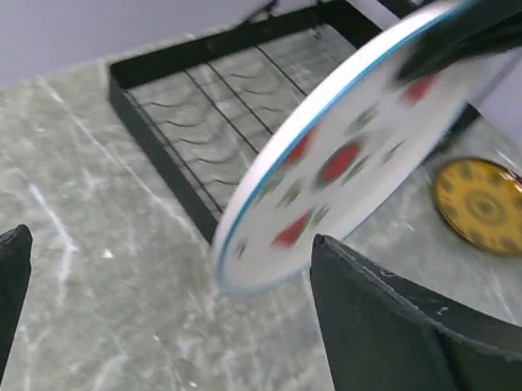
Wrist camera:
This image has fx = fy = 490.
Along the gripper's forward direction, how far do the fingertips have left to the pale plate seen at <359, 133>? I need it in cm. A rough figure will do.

approximately 12 centimetres

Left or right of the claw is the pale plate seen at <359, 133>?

right

